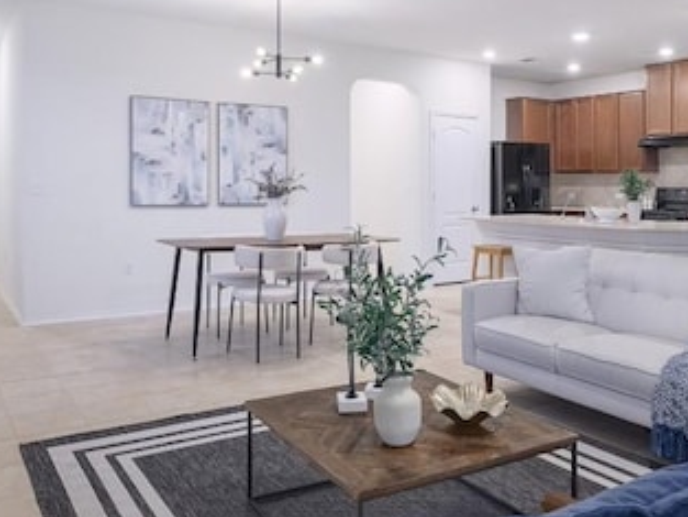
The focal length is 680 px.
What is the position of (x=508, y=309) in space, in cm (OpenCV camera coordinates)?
(94, 28, 396)

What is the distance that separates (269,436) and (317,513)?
0.77 m

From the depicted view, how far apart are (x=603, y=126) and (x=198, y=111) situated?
529 cm

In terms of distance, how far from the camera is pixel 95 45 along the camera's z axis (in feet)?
19.1

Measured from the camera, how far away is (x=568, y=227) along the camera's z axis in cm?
509

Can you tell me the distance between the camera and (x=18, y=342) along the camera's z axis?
507cm

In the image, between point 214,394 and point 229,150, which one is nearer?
point 214,394

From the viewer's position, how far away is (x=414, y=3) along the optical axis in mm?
5611

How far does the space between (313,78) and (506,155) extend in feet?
9.62

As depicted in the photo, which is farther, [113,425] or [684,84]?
[684,84]

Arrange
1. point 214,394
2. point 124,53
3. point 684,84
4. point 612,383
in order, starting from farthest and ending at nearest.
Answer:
point 684,84 > point 124,53 > point 214,394 > point 612,383

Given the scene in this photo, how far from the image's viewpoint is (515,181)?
28.7 ft

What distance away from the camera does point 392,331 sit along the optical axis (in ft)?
6.77

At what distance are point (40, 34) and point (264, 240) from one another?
2632mm

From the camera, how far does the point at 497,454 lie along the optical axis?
2069mm

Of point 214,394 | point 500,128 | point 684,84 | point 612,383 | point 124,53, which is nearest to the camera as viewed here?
point 612,383

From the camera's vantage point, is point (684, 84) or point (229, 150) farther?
point (684, 84)

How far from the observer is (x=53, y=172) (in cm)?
574

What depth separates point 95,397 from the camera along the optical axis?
12.6ft

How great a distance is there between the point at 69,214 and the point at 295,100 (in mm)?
2488

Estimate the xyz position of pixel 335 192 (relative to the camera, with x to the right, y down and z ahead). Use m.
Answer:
(-0.10, -0.71, 7.24)

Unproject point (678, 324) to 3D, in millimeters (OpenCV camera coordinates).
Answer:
(1590, 306, 3345)

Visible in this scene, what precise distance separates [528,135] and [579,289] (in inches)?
234
